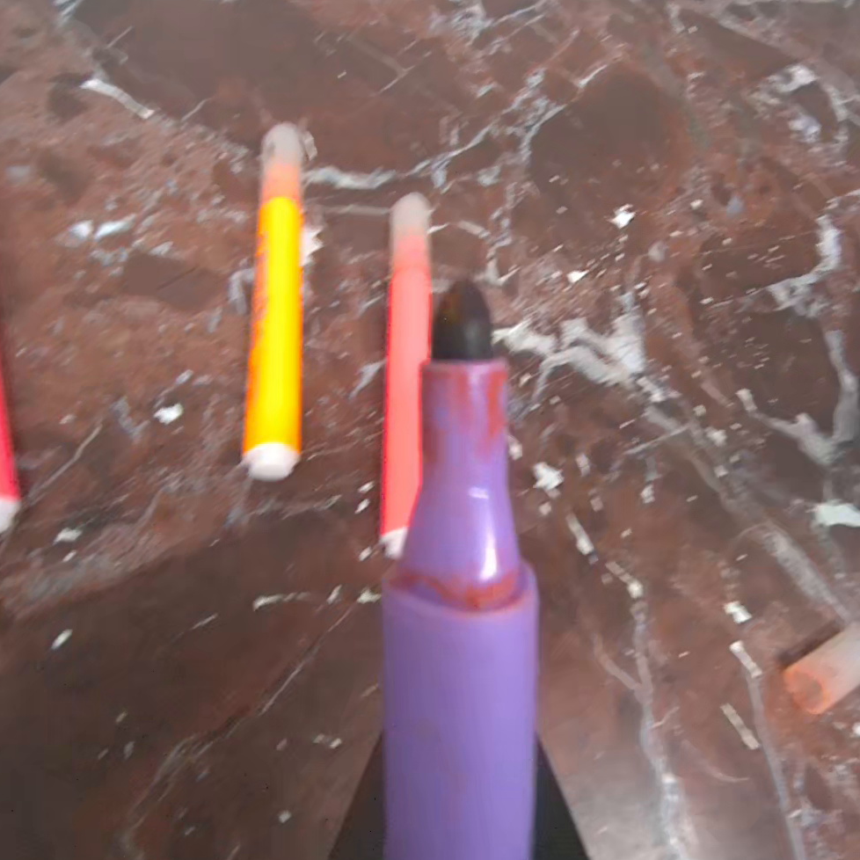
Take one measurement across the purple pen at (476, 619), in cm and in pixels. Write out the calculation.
Real size ~ 1.4 cm
Edges: (382, 619), (536, 619)
Apparent size = 536 - 382 = 154 px
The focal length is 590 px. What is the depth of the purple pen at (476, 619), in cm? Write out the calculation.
Depth = focal length * real size / apparent size = 590 * 1.4 / 154 = 5.4 cm
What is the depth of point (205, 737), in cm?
15.2
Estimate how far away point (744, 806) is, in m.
0.185
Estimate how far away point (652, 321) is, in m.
0.264
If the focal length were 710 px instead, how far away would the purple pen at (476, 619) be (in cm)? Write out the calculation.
Depth = focal length * real size / apparent size = 710 * 1.4 / 154 = 6.5 cm
